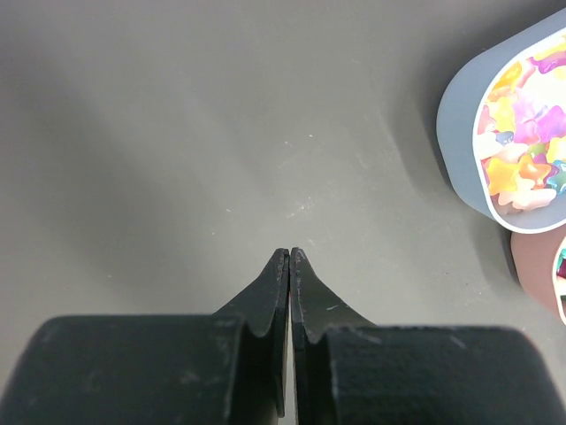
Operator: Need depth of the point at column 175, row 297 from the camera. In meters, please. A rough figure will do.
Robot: Around 0.22 meters.
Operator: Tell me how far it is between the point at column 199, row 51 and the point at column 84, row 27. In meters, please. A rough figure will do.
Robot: Around 0.05 meters.
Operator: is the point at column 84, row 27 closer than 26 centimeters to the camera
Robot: Yes.
